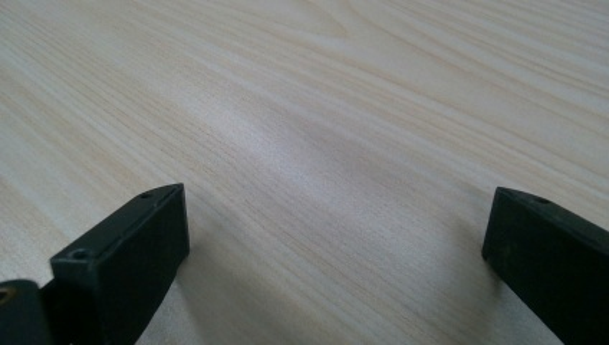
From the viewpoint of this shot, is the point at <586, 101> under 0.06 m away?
No
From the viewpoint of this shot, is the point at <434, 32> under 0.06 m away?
No
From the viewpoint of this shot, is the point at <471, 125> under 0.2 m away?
Yes
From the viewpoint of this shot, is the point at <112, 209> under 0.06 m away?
No
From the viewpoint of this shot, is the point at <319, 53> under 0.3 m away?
Yes
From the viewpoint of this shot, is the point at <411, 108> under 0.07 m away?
No
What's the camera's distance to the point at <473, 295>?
0.092 m
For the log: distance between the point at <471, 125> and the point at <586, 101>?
0.051 m
